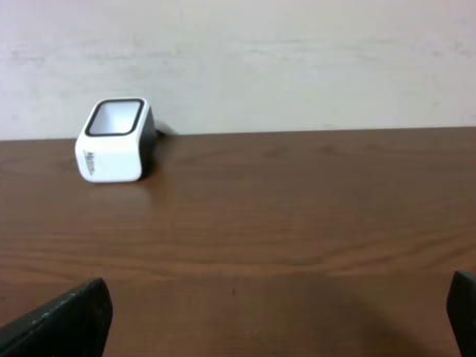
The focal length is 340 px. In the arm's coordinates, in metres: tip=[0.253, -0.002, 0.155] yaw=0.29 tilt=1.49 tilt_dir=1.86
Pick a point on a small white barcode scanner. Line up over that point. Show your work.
Small white barcode scanner: at (116, 140)
Spot straight below the gripper: below the image
Offset right in the image ≈ -0.213 m
Offset up in the image ≈ 0.349 m
Image right, in the arm's axes = (cos(yaw), sin(yaw)) = (cos(0.29), sin(0.29)) = (0.958, 0.286)
Image up, in the arm's axes = (-sin(yaw), cos(yaw)) = (-0.286, 0.958)
Move = offset right × image right + offset up × image up = -0.213 × (0.958, 0.286) + 0.349 × (-0.286, 0.958) = (-0.304, 0.273) m
New position = tip + move = (0.253, -0.002) + (-0.304, 0.273) = (-0.051, 0.271) m
Distance to move = √((-0.304)² + 0.273²) = 0.409 m
Lined up before moving (within 0.02 m)? 0.409 ≥ 0.02, so no
